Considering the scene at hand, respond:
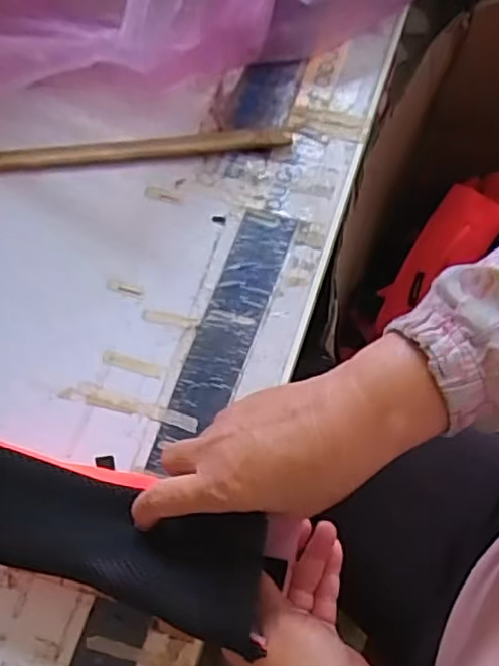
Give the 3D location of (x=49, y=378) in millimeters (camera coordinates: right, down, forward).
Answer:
(-139, 35, 469)

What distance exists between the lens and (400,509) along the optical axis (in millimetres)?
503

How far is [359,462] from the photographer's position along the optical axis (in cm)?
32.6

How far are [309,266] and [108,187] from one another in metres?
0.165

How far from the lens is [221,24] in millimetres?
535

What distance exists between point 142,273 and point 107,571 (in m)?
0.227

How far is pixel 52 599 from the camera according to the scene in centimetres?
39.2

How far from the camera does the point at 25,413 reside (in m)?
0.459

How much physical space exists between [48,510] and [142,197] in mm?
254

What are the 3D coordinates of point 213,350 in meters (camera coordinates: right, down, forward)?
(-0.025, 0.015, 0.470)

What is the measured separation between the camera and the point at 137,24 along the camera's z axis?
496mm

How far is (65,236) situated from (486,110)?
2.444 feet

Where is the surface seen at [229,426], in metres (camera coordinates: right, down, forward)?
(-0.011, 0.051, 0.355)

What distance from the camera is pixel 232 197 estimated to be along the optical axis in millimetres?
527

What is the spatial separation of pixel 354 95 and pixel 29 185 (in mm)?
260

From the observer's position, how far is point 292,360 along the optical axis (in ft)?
1.550

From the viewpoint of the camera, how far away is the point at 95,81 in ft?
1.817

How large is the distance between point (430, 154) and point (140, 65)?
673mm
